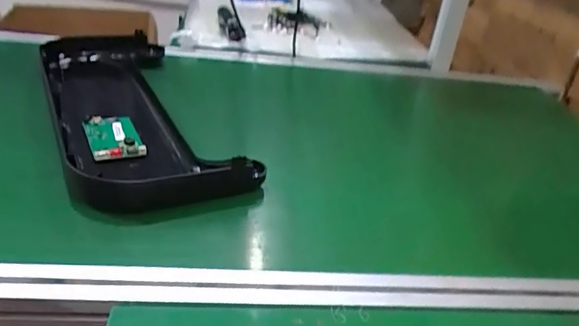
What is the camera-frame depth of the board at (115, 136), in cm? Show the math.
Edge pixels: (88, 145), (145, 145)
Actual size across the line of sight ≈ 7.5 cm
Size in pixels = 145 − 88 = 57 px
Focal length ≈ 490 px
Depth = focal length × actual size / size in pixels = 490 × 7.5 / 57 = 64.5 cm
